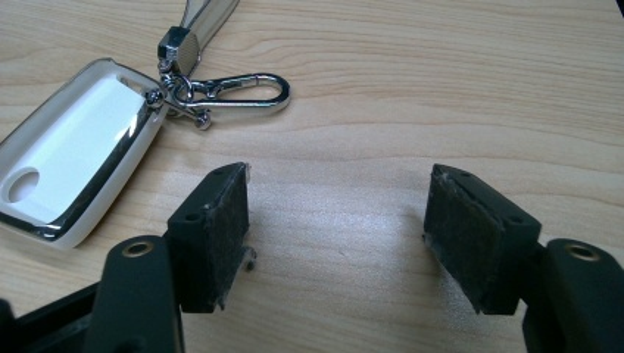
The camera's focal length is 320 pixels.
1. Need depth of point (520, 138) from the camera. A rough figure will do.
13 centimetres
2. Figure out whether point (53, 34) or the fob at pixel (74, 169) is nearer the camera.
the fob at pixel (74, 169)
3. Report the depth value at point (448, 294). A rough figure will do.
10 centimetres
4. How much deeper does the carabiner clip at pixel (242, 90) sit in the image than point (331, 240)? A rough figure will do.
3 centimetres
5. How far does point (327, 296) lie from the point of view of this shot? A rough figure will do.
10 centimetres
